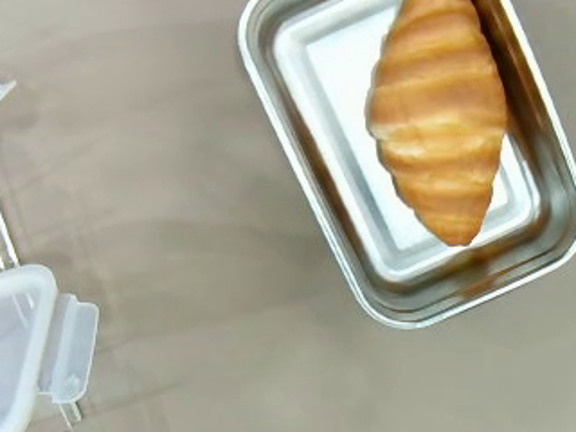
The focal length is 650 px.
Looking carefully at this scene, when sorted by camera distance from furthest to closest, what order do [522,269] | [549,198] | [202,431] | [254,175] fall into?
[202,431] > [254,175] > [549,198] > [522,269]

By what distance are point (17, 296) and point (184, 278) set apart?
9.9 centimetres

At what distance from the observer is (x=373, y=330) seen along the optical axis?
1.247ft

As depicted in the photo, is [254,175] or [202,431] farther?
[202,431]

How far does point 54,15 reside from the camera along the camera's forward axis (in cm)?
36.4

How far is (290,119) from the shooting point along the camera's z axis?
1.134 ft

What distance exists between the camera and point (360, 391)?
1.269ft

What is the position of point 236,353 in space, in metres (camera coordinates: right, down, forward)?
(-0.032, 0.083, 0.388)

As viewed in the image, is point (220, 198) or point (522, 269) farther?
point (220, 198)

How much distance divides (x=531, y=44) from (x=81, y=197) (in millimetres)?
277

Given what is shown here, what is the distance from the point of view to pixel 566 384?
37.7 cm

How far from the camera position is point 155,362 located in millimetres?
393

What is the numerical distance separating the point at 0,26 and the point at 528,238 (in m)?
0.34

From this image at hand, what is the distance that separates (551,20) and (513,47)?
0.226ft

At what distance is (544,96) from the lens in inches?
11.56

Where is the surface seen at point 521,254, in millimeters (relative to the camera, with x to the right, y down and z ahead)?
(125, 19, 335)

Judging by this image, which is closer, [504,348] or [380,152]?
[380,152]

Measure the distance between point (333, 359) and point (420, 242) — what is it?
0.09 m

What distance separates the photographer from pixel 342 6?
35.1cm

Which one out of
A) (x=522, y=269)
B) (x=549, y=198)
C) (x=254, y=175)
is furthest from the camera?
(x=254, y=175)

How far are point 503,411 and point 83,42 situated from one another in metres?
0.34

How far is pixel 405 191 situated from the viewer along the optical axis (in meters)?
0.34

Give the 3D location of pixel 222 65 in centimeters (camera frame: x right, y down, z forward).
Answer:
(-3.7, -8.5, 36.2)
